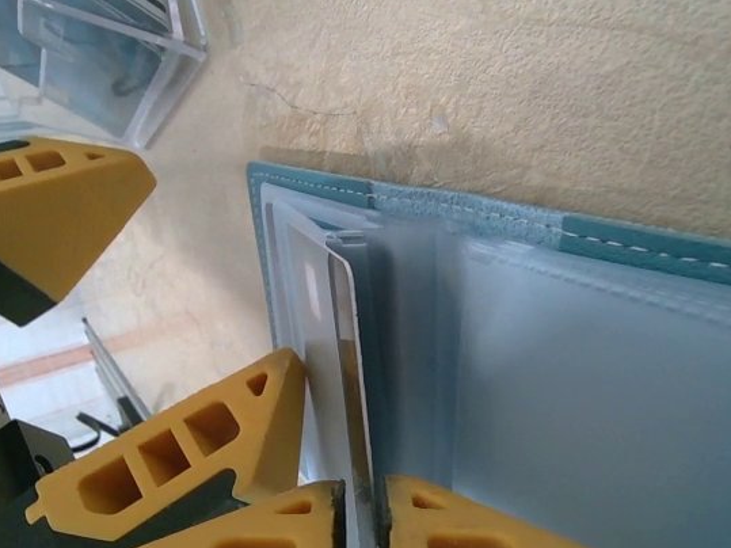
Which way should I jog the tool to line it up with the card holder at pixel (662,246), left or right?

I'm going with right.

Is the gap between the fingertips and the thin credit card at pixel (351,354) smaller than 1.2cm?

No

